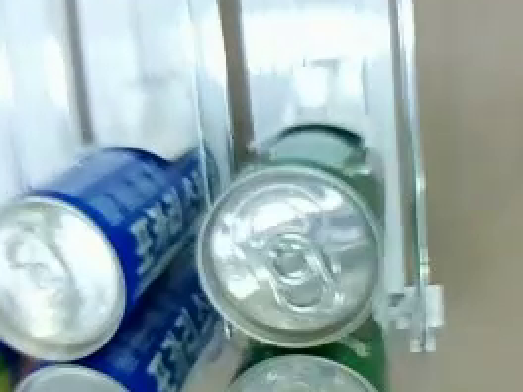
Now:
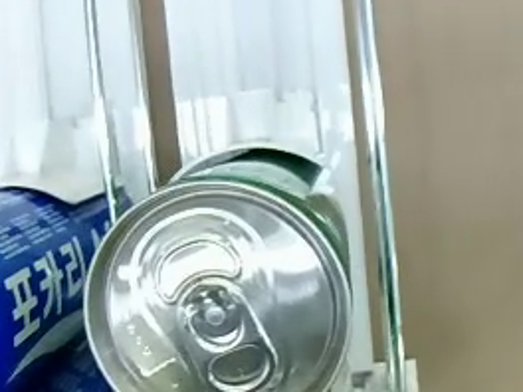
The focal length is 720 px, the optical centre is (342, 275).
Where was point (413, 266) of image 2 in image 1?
[442, 206]
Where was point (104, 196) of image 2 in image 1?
[194, 153]
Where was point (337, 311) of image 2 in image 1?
[378, 257]
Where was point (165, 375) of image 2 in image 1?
[253, 299]
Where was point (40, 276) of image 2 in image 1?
[153, 221]
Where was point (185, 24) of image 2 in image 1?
[256, 1]
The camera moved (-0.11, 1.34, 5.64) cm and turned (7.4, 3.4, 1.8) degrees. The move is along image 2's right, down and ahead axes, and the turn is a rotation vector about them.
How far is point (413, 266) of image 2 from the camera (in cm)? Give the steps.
Same point in image 1: (442, 206)
Lens distortion: small
With the camera's turn undone = (442, 206) rotated by (-7.4, -3.4, -1.8) degrees = (398, 297)
Shift in y = 297 - 266 = 31 px
Pixels from centre = 297 - 275 = 22 px
Depth = (focal length × move down - pixels from centre × move ahead) / shift = (720 × 1.34 - 22 × 5.64) / 31 = (964.8 - 124.08) / 31 = 840.72 / 31 = 27.1 cm
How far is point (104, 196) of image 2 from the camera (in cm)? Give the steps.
Same point in image 1: (194, 153)
Lens distortion: too large to triangulate
Estimated depth ≈ 23.0 cm
